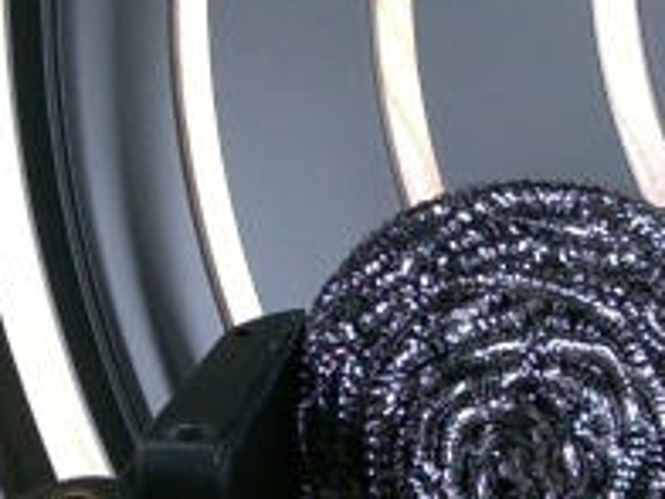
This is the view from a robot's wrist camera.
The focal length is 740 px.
> Does the spot at pixel [184, 72] lie farther from the camera than the spot at pixel [541, 388]?
A) No
B) Yes
B)
> Does the spot at pixel [337, 415] lie farther from the camera than the spot at pixel [32, 266]?
A) Yes
B) No
B)
> Does the spot at pixel [79, 134] lie farther from the camera than the spot at pixel [490, 110]?
A) No
B) Yes
B)
> What is the distance between the camera and the spot at pixel [262, 263]?
A) 315 mm
B) 146 mm
B)
> distance from the spot at pixel [337, 415] to the spot at pixel [490, 110]?
A) 47 mm
B) 80 mm
C) 16 mm
D) 27 mm
B)
